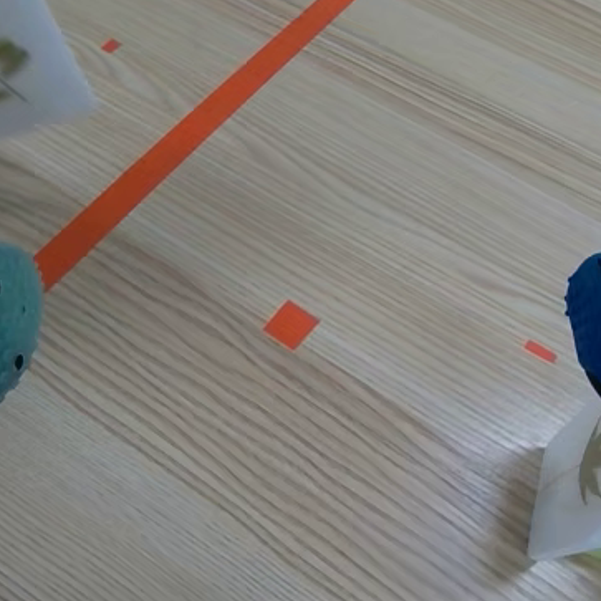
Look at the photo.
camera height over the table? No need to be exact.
11 in
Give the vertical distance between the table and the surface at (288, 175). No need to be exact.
0 in
